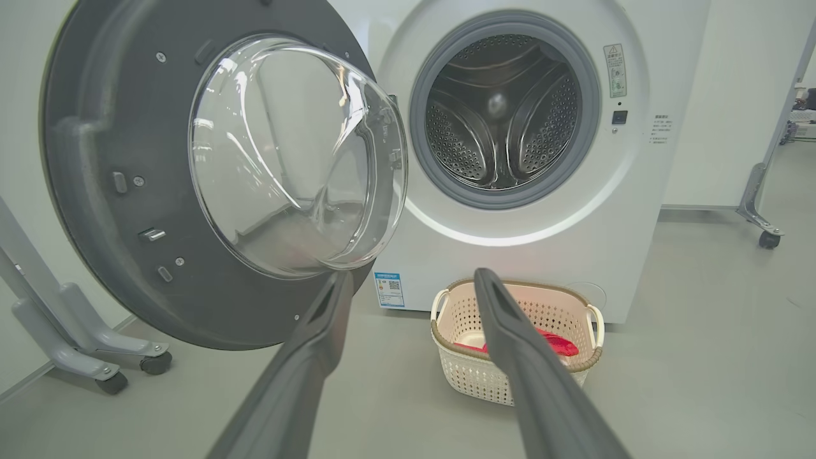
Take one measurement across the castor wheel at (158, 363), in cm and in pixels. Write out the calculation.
Physical span ≈ 5.9 cm
Edges: (140, 368), (171, 361)
Span in the image = √((171 - 140)² + (368 - 361)²) = 32 px
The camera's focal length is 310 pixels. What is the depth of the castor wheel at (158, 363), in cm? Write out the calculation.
Depth = focal length × physical span / span in the image = 310 × 5.9 / 32 = 57.2 cm
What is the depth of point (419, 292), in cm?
77.3
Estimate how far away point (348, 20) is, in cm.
52.6
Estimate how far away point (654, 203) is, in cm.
56.4
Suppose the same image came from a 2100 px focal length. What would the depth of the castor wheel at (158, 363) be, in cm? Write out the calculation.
Depth = focal length × physical span / span in the image = 2100 × 5.9 / 32 = 387.2 cm
